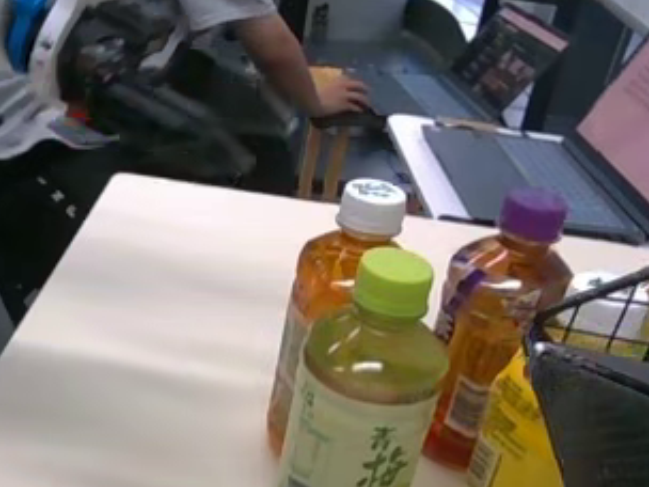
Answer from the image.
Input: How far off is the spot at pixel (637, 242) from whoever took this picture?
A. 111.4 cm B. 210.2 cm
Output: A.
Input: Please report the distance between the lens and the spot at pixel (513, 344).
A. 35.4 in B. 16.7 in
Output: B.
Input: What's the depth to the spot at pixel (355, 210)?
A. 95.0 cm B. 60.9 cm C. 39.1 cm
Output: C.
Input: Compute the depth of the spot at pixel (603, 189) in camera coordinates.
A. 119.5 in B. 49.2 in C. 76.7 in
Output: B.
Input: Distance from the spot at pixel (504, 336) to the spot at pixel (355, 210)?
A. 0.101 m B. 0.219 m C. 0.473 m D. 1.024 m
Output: A.
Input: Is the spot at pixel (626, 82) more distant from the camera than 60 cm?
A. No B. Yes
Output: B.
